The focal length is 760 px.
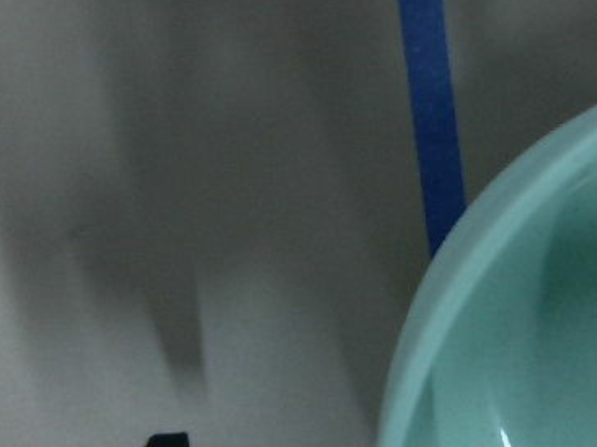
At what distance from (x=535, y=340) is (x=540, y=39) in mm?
68

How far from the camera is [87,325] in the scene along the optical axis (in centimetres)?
17.5

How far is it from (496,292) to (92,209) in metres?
0.091

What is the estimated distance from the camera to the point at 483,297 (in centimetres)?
16.8

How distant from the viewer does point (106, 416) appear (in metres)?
0.180

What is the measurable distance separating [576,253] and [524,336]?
0.022 meters

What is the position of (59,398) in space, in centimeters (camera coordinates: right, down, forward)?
(-5.4, 3.9, 17.9)

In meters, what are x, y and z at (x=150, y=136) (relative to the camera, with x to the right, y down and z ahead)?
(-0.032, -0.019, 0.165)

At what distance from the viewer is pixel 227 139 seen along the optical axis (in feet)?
0.543

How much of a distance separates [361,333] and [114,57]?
8.2 cm

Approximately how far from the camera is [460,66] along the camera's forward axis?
0.533 feet

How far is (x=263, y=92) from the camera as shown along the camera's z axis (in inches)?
6.43

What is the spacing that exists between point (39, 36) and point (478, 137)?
96mm

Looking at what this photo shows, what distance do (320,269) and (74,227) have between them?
0.179ft

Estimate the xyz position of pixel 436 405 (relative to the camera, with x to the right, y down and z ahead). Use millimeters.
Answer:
(31, 41, 171)

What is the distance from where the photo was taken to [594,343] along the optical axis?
0.171 m

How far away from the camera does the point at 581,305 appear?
0.169 m

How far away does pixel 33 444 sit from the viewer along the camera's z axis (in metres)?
0.181
